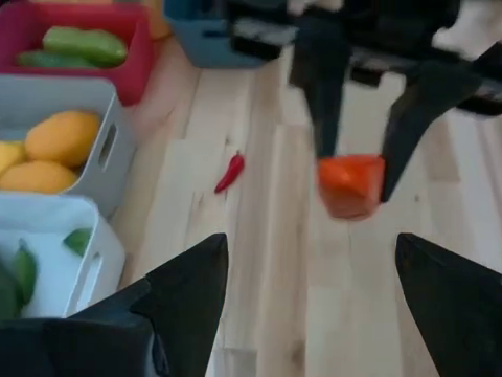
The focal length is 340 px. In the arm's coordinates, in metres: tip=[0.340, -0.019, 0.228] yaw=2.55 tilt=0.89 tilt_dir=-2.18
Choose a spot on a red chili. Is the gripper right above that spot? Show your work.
Red chili: pixel (237, 162)
Going straight down, the gripper lands at: (289, 345)
Offset right in the picture: about -0.058 m
Offset up in the picture: about 0.191 m
Picture right, in the arm's axes = (cos(yaw), sin(yaw)) = (cos(2.55), sin(2.55)) = (-0.830, 0.558)
Picture up, in the arm's axes = (-sin(yaw), cos(yaw)) = (-0.558, -0.830)
Move = offset right * picture right + offset up * picture up = -0.058 * (-0.830, 0.558) + 0.191 * (-0.558, -0.830) = (-0.058, -0.191) m
Target = tip + move = (0.340, -0.019) + (-0.058, -0.191) = (0.282, -0.210) m
Distance to move = sqrt((-0.058)^2 + (-0.191)^2) = 0.200 m
Lined up (within 0.02 m)? 0.200 >= 0.02, so no
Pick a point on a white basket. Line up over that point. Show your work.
White basket: pixel (35, 218)
Going straight down, the gripper lands at: (289, 345)
Offset right in the picture: about -0.246 m
Offset up in the picture: about 0.107 m
Picture right, in the arm's axes = (cos(yaw), sin(yaw)) = (cos(2.55), sin(2.55)) = (-0.830, 0.558)
Picture up, in the arm's axes = (-sin(yaw), cos(yaw)) = (-0.558, -0.830)
Move = offset right * picture right + offset up * picture up = -0.246 * (-0.830, 0.558) + 0.107 * (-0.558, -0.830) = (0.144, -0.226) m
Target = tip + move = (0.340, -0.019) + (0.144, -0.226) = (0.484, -0.245) m
Distance to move = sqrt(0.144^2 + (-0.226)^2) = 0.268 m
Lined up to begin with (within 0.02 m)? 0.268 >= 0.02, so no
